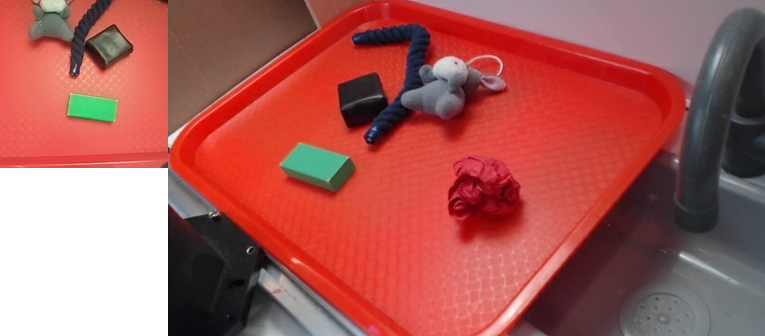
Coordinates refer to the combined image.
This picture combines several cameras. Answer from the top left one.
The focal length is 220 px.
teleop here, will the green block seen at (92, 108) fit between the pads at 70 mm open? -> yes
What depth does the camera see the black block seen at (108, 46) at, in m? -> 0.305 m or so.
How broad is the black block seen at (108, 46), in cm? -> About 4.7 cm.
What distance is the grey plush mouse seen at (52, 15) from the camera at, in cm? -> I'd say 29.8 cm.
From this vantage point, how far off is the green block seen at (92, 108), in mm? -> The camera is 305 mm from the green block seen at (92, 108).
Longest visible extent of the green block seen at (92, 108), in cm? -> Around 6.9 cm long.
